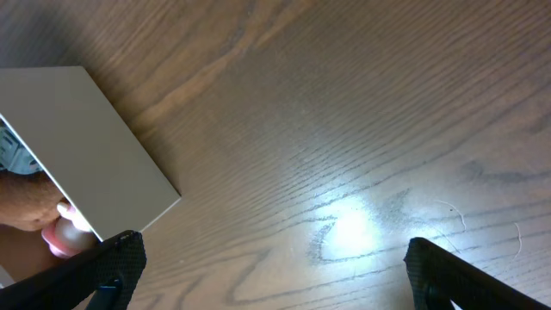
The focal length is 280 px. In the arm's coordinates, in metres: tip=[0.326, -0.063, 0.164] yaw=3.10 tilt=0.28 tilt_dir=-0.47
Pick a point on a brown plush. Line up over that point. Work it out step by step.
Brown plush: at (31, 195)
Spot straight below the gripper: (322, 134)
Error right in the image ~ -0.300 m
Error up in the image ~ -0.073 m
Image right, in the arm's axes = (cos(yaw), sin(yaw)) = (cos(3.10), sin(3.10)) = (-0.999, 0.042)
Image up, in the arm's axes = (-sin(yaw), cos(yaw)) = (-0.042, -0.999)
Move = error right * image right + error up * image up = -0.300 * (-0.999, 0.042) + (-0.073) * (-0.042, -0.999) = (0.303, 0.060) m
Target = tip + move = (0.326, -0.063) + (0.303, 0.060) = (0.629, -0.003) m
Distance to move = sqrt(0.303**2 + 0.060**2) = 0.309 m
Already lined up (within 0.02 m)? 0.309 >= 0.02, so no
